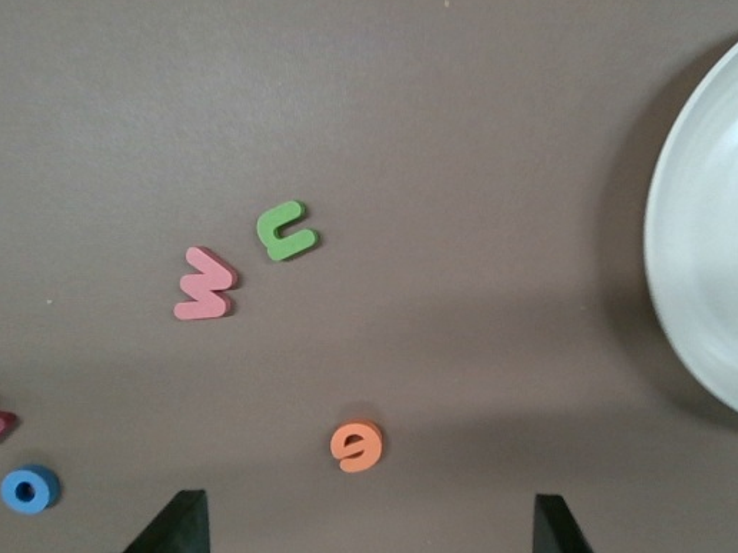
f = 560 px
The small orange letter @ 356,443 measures 1.0 in across.
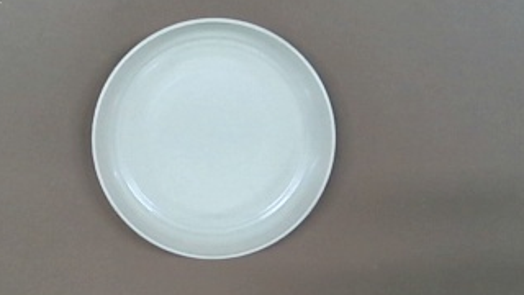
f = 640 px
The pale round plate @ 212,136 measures 7.8 in across.
